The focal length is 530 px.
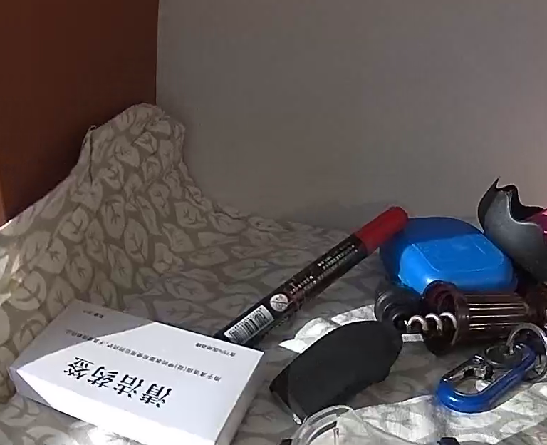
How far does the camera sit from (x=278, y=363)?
23.7 cm

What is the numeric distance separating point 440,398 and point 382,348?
3.4 centimetres

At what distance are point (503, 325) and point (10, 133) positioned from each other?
9.53 inches

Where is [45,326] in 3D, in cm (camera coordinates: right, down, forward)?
(-10.8, 4.3, 22.9)

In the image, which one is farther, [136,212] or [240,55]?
[240,55]

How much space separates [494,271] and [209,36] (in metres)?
0.243

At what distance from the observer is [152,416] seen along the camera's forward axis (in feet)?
0.599

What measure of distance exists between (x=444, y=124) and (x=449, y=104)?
1.5 centimetres

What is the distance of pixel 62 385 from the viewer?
19.5 centimetres

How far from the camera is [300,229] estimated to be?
1.267ft

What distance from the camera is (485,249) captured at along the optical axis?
0.281m

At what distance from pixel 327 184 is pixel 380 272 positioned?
96 millimetres

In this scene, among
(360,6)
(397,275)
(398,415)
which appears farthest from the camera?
(360,6)

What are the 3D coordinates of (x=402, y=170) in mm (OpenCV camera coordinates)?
(90, -39, 370)

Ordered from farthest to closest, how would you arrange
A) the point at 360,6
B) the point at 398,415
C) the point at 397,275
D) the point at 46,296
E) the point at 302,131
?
the point at 302,131 > the point at 360,6 > the point at 397,275 > the point at 46,296 > the point at 398,415

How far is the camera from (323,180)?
382mm

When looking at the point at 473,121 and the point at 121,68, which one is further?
the point at 473,121

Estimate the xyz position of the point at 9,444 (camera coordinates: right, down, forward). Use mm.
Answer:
(-112, 83, 185)

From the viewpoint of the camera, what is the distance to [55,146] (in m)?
0.242

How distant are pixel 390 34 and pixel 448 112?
67 mm

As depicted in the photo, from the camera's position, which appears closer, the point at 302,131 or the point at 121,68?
the point at 121,68

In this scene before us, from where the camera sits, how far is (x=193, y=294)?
295mm

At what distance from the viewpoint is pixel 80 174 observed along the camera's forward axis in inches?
9.94
